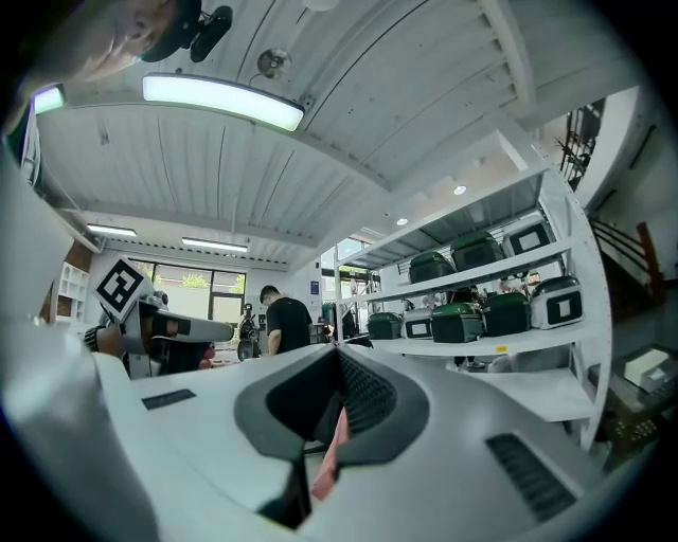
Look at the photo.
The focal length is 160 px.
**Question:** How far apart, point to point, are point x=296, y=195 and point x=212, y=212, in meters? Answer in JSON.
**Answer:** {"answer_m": 1.38}

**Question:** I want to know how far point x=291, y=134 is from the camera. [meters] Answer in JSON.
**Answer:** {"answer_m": 1.06}

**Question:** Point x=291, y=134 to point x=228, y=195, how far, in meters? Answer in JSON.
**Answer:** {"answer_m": 1.30}

